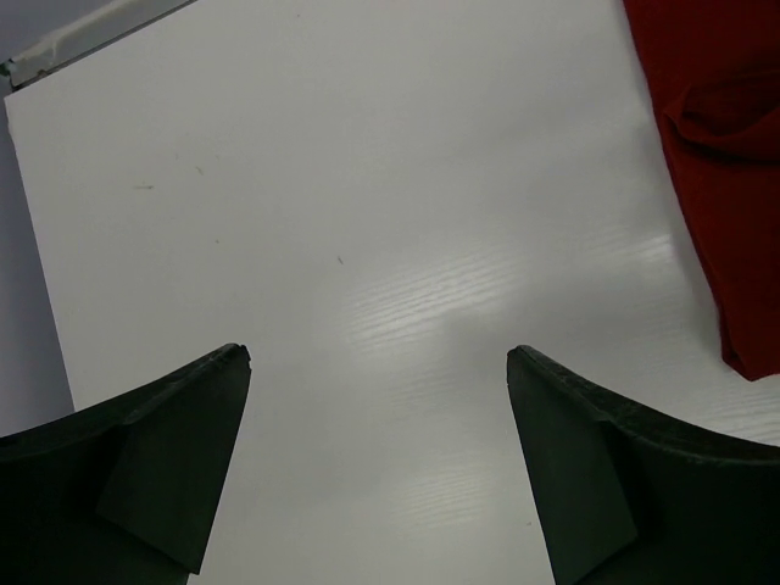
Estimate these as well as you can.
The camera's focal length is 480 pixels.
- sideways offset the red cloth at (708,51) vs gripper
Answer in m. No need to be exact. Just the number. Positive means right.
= +0.20
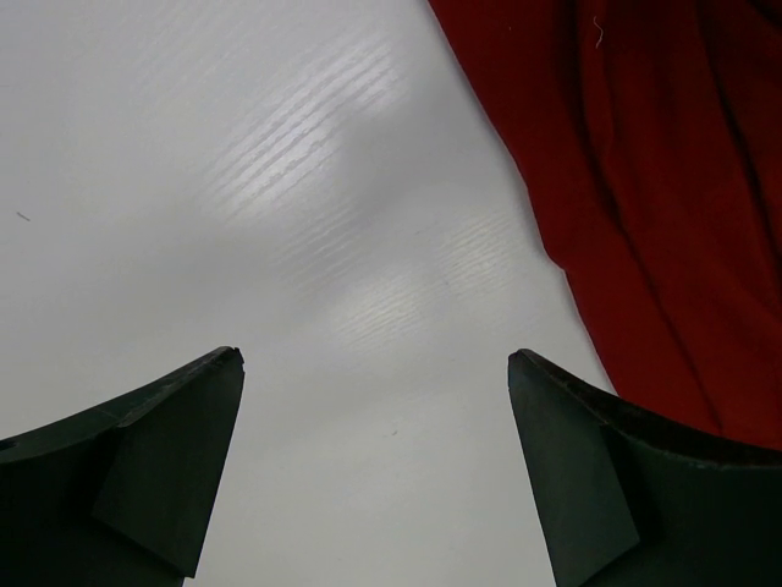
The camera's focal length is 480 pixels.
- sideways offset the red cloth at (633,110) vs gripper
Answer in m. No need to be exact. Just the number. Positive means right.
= +0.10
